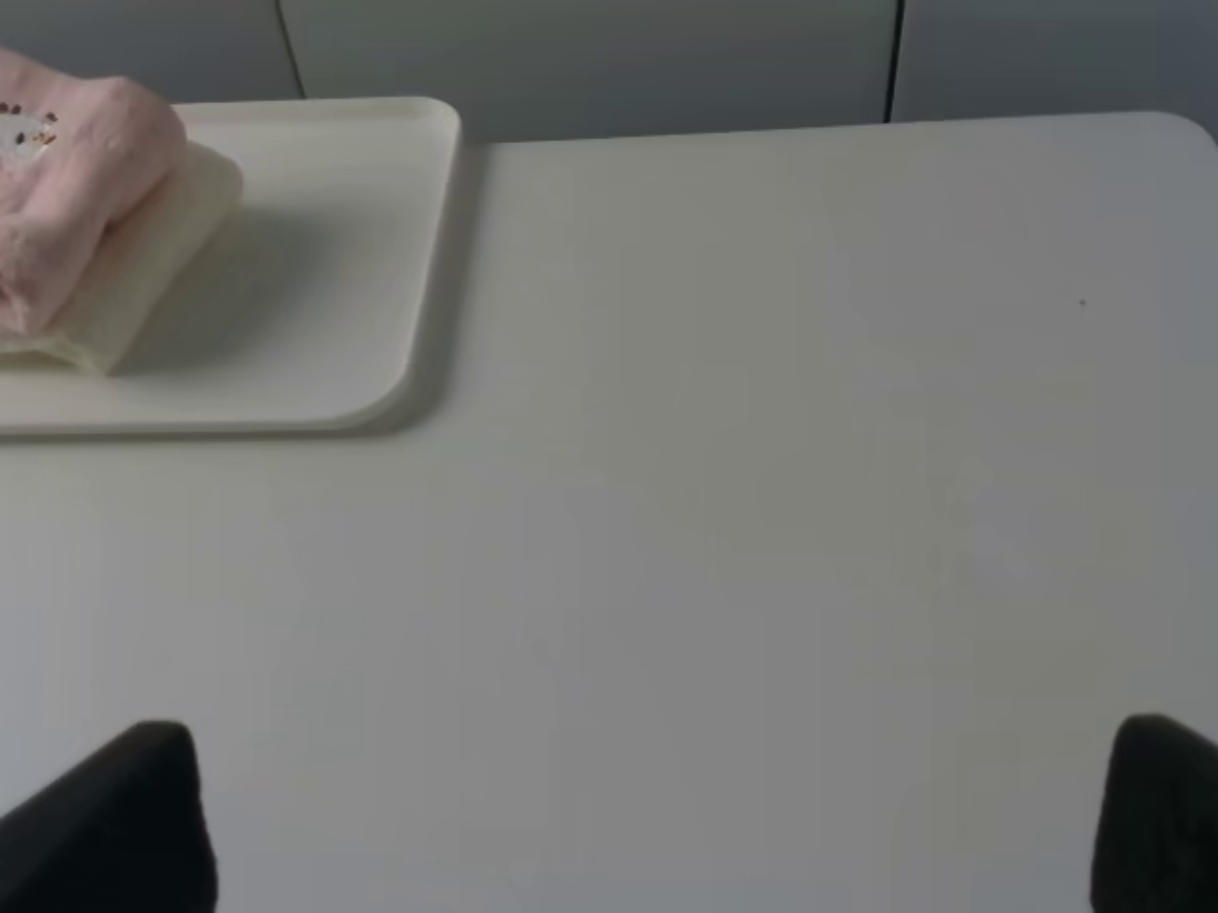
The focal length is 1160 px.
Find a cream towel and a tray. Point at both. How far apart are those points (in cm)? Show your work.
Cream towel: at (162, 236), depth ≈ 53.7 cm
Tray: at (345, 267), depth ≈ 56.9 cm
Offset across the image ≈ 7.6 cm
Depth offset = 56.9 - 53.7 = 3.2 cm
Distance = √(offset across the image² + depth offset²) = √(7.6² + 3.2²) = 8.2 cm
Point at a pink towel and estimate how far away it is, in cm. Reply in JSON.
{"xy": [58, 191], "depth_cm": 48.7}
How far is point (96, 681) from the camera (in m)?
0.423
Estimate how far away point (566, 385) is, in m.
0.508
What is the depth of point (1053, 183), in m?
0.581
